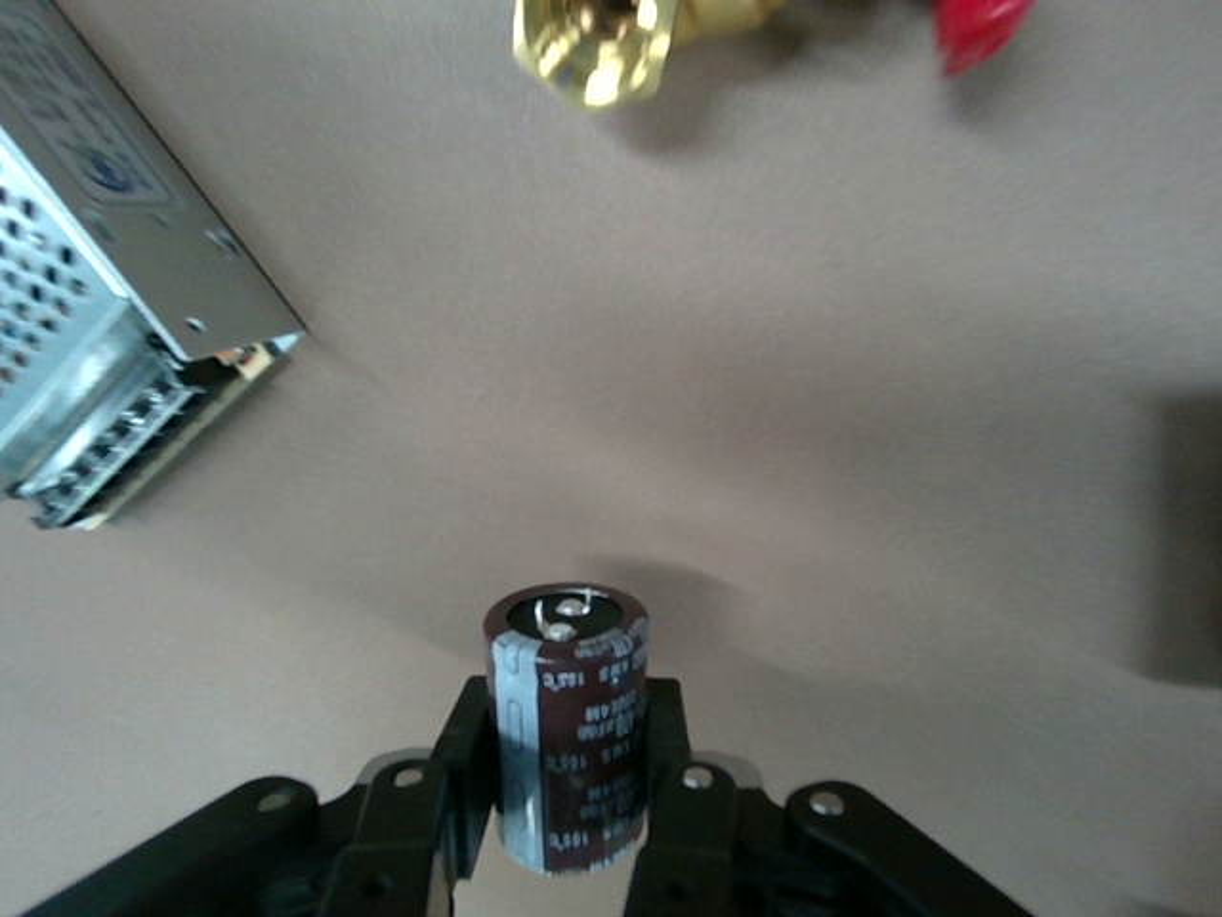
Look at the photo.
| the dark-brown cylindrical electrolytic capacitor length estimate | 52 millimetres |
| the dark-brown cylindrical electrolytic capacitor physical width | 27 millimetres |
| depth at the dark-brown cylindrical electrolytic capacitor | 127 millimetres |
